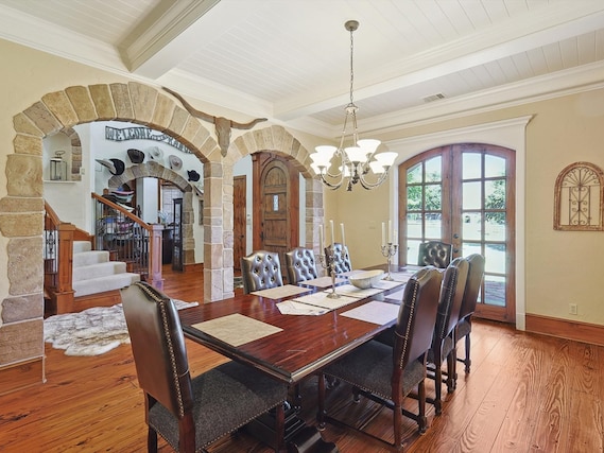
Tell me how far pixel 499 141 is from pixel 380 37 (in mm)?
2087

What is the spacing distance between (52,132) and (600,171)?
15.9 ft

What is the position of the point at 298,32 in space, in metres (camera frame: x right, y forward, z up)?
(-0.02, 2.51, 1.49)

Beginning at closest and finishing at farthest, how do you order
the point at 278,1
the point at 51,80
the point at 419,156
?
1. the point at 278,1
2. the point at 51,80
3. the point at 419,156

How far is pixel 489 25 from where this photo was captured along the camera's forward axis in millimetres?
2353

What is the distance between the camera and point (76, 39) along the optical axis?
103 inches

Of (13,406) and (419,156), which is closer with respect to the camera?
(13,406)

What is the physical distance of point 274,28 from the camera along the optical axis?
8.09 ft

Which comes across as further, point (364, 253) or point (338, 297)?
point (364, 253)

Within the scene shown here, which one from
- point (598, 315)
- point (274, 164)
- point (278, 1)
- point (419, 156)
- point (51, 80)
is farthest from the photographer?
point (274, 164)

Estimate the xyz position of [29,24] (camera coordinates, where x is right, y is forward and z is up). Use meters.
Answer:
(-1.94, 2.41, 1.44)

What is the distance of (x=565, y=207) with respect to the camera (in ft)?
10.8

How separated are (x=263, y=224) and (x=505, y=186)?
394 centimetres

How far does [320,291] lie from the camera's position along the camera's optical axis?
2512 millimetres

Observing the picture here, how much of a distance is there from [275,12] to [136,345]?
7.29 ft

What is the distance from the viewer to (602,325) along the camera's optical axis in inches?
122

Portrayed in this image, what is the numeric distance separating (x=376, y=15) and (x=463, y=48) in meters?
0.80

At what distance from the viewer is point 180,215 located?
837cm

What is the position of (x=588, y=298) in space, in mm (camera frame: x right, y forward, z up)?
(2893, 3185, -728)

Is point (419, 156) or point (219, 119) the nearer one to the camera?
point (219, 119)

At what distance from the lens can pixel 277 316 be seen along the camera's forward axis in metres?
1.90

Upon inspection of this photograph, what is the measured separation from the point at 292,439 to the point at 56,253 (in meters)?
4.37

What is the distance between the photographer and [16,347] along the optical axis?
2.43 meters
